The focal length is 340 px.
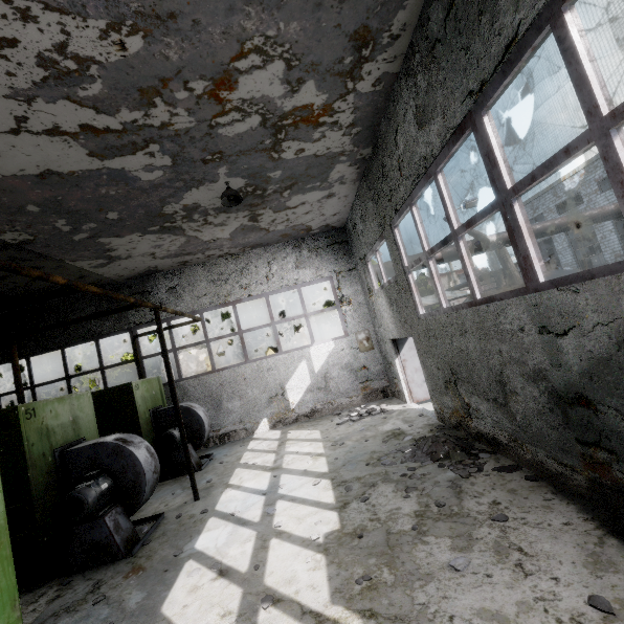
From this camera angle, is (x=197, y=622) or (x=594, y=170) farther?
(x=594, y=170)

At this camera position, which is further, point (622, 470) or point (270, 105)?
point (270, 105)

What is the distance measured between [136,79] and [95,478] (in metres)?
6.62

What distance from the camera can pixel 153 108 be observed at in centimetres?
519

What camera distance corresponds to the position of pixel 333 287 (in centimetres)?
1324

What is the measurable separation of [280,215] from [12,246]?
7.01 meters

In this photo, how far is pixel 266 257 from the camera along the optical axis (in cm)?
1324

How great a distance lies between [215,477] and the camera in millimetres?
8751

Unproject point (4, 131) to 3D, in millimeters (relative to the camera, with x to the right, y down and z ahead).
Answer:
(-4572, -2690, 4875)

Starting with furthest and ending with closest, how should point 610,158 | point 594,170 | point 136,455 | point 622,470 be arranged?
point 594,170, point 136,455, point 622,470, point 610,158

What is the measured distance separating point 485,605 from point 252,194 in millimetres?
8705

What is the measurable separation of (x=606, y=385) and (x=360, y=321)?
9.73m

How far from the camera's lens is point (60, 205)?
7.04 metres

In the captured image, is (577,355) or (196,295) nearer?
(577,355)

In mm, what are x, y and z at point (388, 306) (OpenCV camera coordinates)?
(2331, -187, 10226)

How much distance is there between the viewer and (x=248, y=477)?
8.09 m

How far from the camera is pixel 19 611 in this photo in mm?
3477

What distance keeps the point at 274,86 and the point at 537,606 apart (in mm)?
7195

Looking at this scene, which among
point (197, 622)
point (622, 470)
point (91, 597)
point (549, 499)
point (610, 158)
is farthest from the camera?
point (91, 597)

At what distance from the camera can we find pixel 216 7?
3978 millimetres

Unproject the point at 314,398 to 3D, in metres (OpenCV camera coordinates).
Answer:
(0.09, 3.26, 12.75)

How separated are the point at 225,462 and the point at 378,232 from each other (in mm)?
7993

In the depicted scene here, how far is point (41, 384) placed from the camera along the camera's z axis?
41.0 ft
